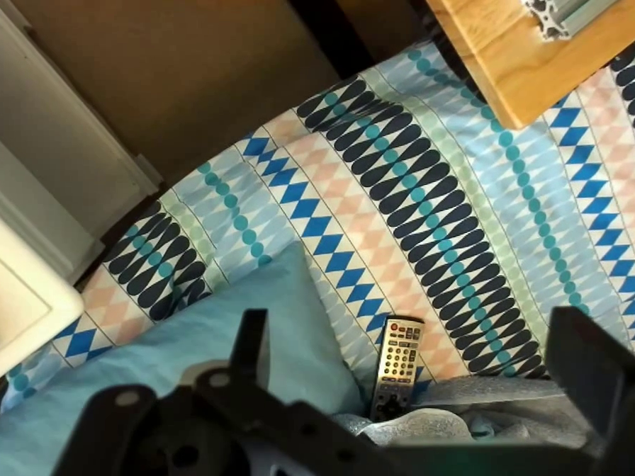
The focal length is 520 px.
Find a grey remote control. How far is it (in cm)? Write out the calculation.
Position in the image: (398, 358)
Edge pixels: (379, 366), (416, 372)
Apparent size = √((416 − 379)² + (372 − 366)²) = 37 px
Actual size ≈ 5.0 cm
Distance from the camera = focal length × actual size ÷ apparent size = 520 × 5.0 ÷ 37 = 70.3 cm
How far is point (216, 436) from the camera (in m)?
0.112
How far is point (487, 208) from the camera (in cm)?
61.6
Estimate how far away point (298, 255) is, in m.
0.574
